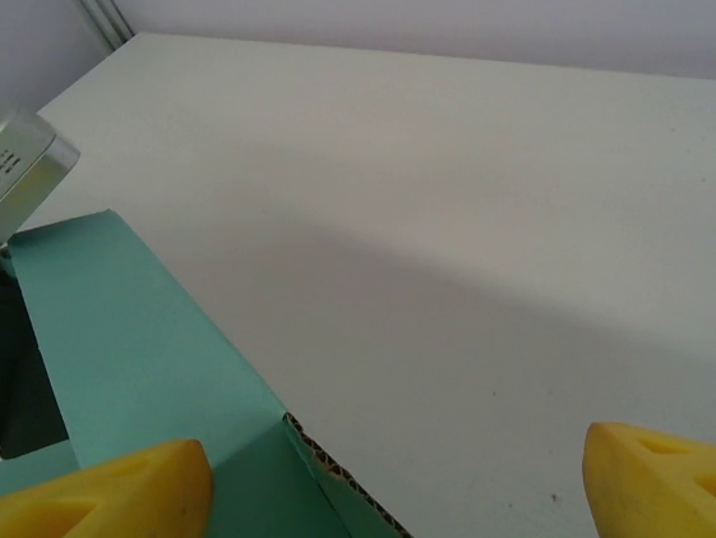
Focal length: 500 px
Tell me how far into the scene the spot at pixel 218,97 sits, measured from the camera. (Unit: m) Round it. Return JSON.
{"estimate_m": 0.52}
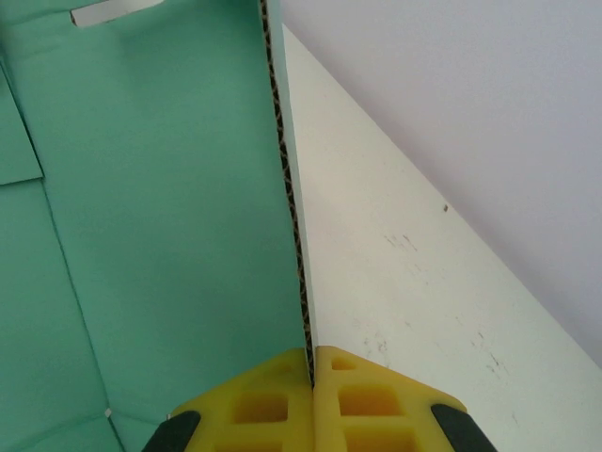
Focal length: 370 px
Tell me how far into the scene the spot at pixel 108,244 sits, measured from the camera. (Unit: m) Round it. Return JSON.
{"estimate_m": 0.14}
